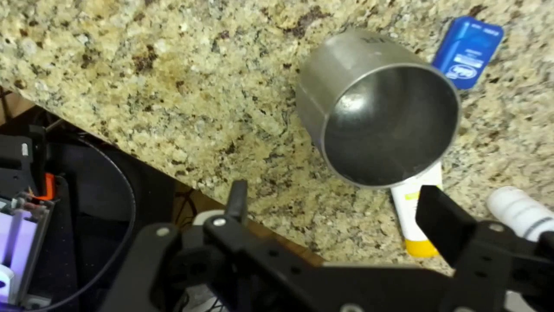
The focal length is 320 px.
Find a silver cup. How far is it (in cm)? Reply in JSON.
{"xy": [378, 101], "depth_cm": 26.5}
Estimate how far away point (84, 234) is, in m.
0.479
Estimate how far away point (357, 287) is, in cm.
8.5
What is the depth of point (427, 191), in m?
0.150
